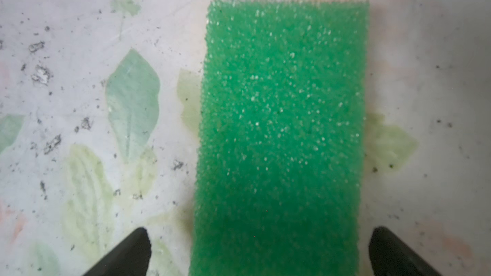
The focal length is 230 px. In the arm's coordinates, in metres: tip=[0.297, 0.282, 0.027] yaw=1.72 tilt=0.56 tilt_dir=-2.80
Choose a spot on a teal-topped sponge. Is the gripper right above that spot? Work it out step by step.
Teal-topped sponge: pixel (276, 198)
Going straight down, the gripper lands at: (257, 240)
Error right in the picture ≈ 0.008 m
Error up in the picture ≈ 0.017 m
Picture right, in the arm's axes = (cos(yaw), sin(yaw)) = (cos(1.72), sin(1.72)) = (-0.149, 0.989)
Picture up, in the arm's axes = (-sin(yaw), cos(yaw)) = (-0.989, -0.149)
Move = error right · picture right + error up · picture up = 0.008 · (-0.149, 0.989) + 0.017 · (-0.989, -0.149) = (-0.018, 0.005) m
New position = tip + move = (0.297, 0.282) + (-0.018, 0.005) = (0.279, 0.287) m
Distance to move = √((-0.018)² + 0.005²) = 0.019 m
Lined up (within 0.02 m)? 0.019 < 0.02, so yes
